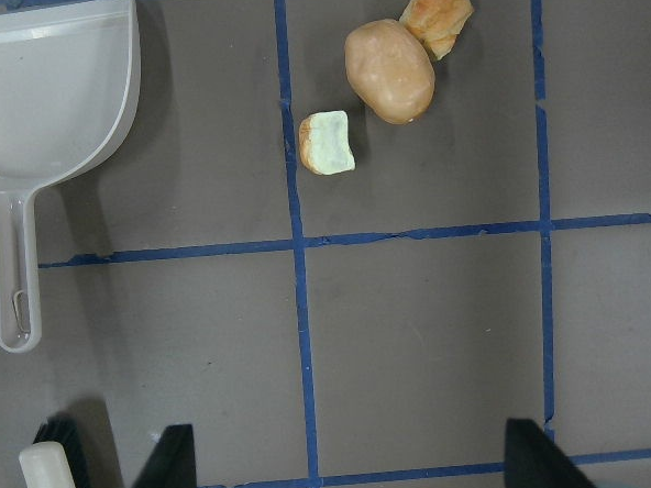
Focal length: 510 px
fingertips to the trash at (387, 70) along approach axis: 276 millimeters.
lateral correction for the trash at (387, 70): Right.
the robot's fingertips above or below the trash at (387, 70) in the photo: Below.
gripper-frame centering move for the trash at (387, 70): Right by 52 millimeters, up by 173 millimeters.
